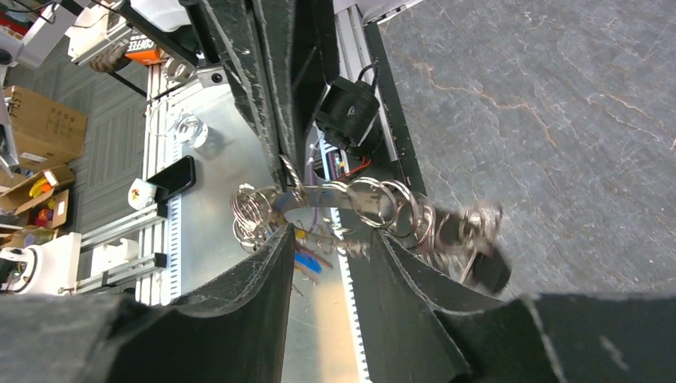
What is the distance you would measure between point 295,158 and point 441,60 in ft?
1.715

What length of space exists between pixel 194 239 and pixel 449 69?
56.9 centimetres

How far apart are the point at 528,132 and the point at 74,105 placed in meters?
3.381

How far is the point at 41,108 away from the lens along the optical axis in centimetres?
236.6

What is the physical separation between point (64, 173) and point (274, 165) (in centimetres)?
294.6

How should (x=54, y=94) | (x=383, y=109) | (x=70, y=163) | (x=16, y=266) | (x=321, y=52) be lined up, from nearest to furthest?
(x=321, y=52), (x=383, y=109), (x=16, y=266), (x=70, y=163), (x=54, y=94)

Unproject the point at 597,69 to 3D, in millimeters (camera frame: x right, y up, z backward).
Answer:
(359, 168, -468)

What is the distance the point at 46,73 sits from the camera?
3.192 metres

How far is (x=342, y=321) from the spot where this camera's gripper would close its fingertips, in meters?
0.403

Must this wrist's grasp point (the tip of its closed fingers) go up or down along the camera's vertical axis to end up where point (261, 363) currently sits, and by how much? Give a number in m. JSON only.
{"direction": "down", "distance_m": 0.022}

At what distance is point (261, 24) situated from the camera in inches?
5.32

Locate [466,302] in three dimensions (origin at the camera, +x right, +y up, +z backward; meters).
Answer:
(0.027, -0.022, -0.070)

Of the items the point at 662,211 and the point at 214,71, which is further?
the point at 662,211

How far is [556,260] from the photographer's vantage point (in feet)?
1.388

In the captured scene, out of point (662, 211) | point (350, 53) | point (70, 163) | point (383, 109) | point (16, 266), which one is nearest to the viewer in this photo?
point (662, 211)

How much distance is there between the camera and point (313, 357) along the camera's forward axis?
0.514 metres

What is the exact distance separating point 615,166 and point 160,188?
805 mm

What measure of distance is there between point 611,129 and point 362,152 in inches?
13.13

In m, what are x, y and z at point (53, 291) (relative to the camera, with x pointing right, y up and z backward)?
(-0.612, -0.215, -0.734)

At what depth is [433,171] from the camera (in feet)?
1.717

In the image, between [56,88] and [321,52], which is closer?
[321,52]

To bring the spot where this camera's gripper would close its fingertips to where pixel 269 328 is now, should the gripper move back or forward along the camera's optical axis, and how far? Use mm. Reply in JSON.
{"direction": "back", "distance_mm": 60}

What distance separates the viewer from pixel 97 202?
2227 mm

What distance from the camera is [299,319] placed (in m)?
0.542

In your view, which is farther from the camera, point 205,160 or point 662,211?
point 205,160

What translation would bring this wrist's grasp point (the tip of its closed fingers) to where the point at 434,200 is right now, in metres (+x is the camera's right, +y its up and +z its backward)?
(0.147, 0.005, -0.362)

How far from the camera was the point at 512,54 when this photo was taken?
20.70 inches
